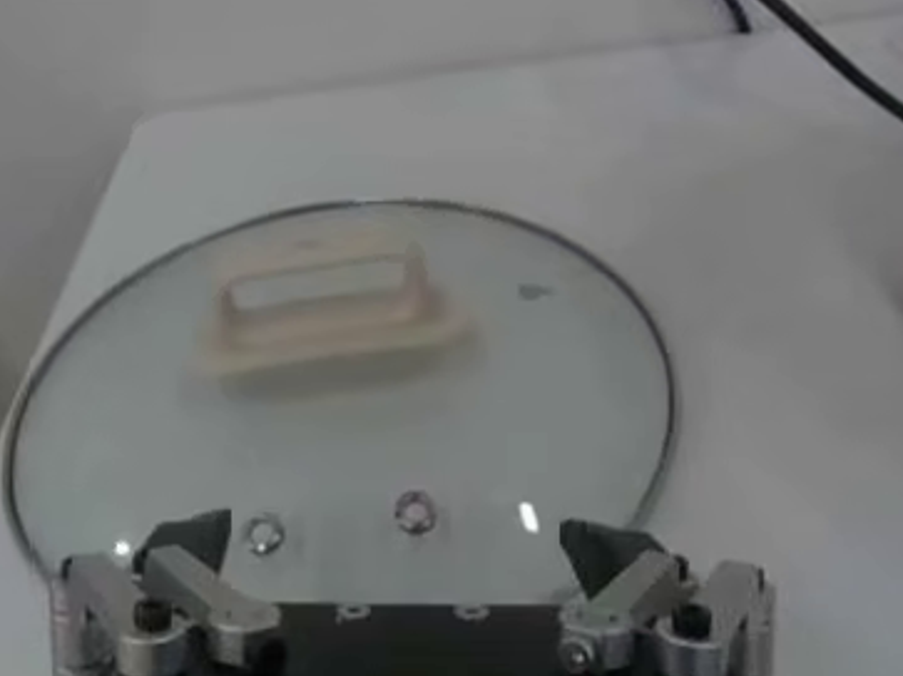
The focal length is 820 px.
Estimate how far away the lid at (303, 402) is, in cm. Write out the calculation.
Physical span ≈ 27.8 cm
Endpoints: (21, 402), (672, 402)
Apparent span = 672 - 21 = 651 px
Depth = focal length × physical span / apparent span = 820 × 27.8 / 651 = 35.0 cm
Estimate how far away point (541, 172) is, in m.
0.477
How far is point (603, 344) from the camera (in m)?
0.352
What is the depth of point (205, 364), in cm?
32.7
